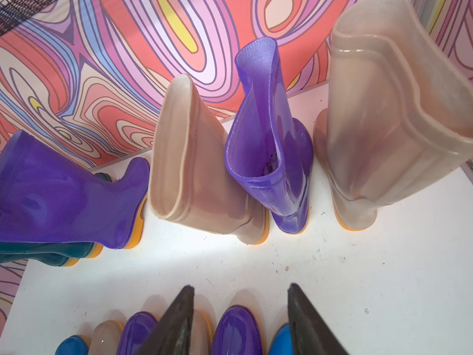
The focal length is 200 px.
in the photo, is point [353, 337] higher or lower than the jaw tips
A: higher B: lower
B
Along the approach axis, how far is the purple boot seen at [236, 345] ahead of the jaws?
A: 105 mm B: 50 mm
A
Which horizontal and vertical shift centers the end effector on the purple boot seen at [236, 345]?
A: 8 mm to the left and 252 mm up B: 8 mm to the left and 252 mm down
B
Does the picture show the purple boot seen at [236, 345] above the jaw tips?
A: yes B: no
B
